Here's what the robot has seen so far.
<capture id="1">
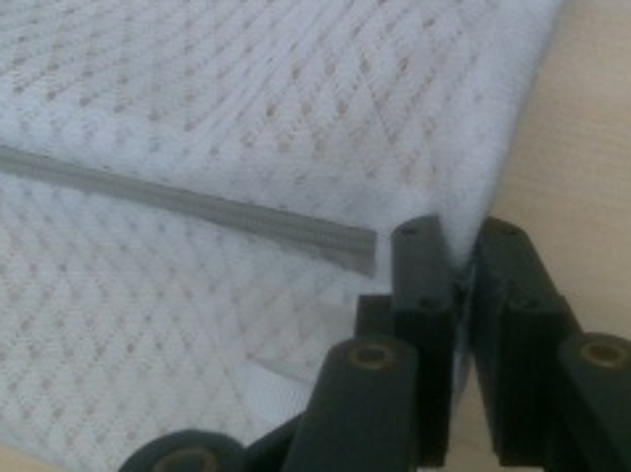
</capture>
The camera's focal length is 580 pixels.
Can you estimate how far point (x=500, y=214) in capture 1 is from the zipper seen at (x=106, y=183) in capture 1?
10.1 cm.
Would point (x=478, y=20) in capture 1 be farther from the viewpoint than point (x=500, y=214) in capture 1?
No.
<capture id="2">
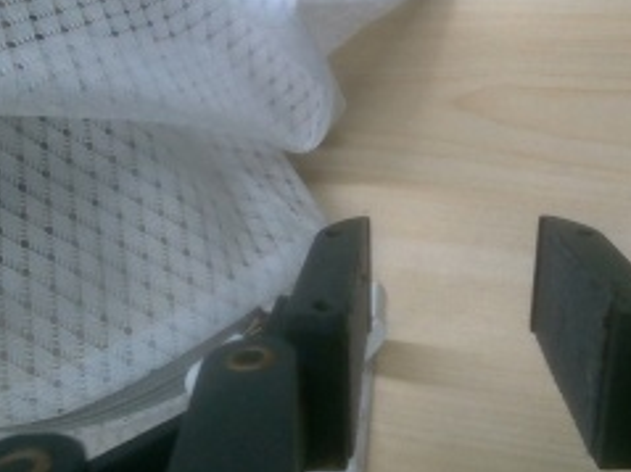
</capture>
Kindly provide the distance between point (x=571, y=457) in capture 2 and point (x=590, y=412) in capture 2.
8.9 cm.
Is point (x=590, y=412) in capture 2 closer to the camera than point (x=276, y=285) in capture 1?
Yes.
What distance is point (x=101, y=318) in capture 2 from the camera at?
20.8 cm.
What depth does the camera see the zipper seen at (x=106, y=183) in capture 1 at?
14.8 cm.
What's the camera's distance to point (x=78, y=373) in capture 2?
20.7 cm.
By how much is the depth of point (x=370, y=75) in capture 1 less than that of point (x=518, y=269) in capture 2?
4.7 cm.
